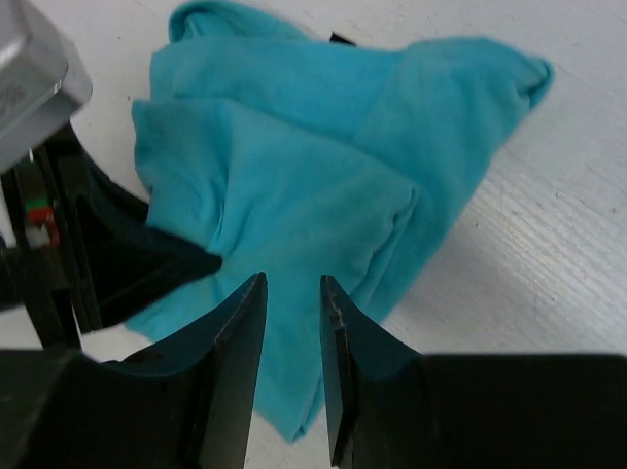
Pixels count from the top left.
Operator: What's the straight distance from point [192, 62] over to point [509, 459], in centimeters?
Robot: 27.2
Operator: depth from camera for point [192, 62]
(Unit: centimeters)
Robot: 25.3
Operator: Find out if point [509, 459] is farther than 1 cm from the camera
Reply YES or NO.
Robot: YES
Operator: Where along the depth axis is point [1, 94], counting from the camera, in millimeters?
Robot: 113
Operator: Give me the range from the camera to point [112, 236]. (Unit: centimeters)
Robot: 19.1
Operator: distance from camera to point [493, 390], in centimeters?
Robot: 3.3
